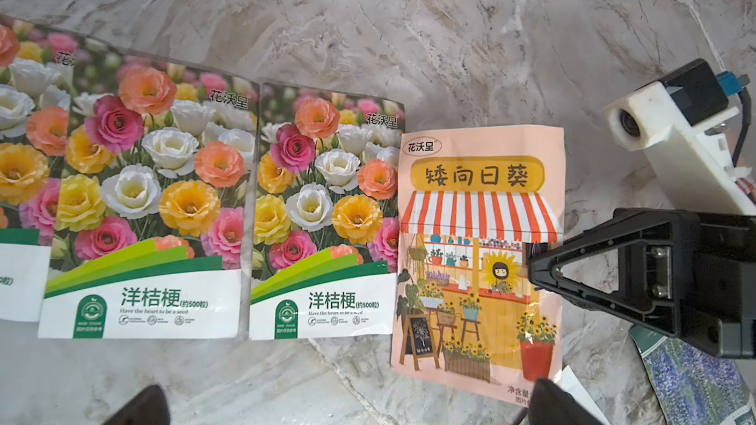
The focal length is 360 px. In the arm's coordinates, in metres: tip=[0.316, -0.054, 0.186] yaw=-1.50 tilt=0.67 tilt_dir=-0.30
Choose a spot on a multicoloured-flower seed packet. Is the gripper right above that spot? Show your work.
Multicoloured-flower seed packet: pixel (326, 226)
Spot straight below the gripper: (284, 308)
Offset right in the picture: about 0.030 m
Offset up in the picture: about 0.055 m
Picture right, in the arm's axes = (cos(yaw), sin(yaw)) = (cos(-1.50), sin(-1.50)) = (0.071, -0.997)
Picture up, in the arm's axes = (-sin(yaw), cos(yaw)) = (0.997, 0.071)
Move = offset right * picture right + offset up * picture up = 0.030 * (0.071, -0.997) + 0.055 * (0.997, 0.071) = (0.057, -0.026) m
New position = tip + move = (0.316, -0.054) + (0.057, -0.026) = (0.373, -0.080) m
Length of the move = sqrt(0.057^2 + (-0.026)^2) = 0.063 m
Lined up (within 0.02 m)? 0.063 >= 0.02, so no
